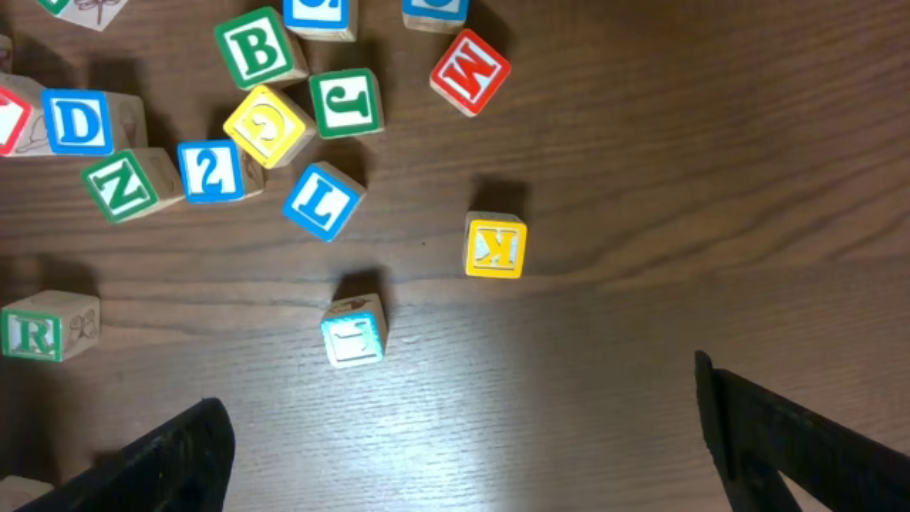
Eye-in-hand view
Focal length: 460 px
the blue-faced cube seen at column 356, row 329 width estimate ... 3 centimetres
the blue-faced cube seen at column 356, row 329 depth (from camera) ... 25 centimetres
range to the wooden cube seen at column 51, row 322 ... 24 centimetres
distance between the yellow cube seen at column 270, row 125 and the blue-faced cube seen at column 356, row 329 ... 11 centimetres
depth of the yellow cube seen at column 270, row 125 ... 23 centimetres
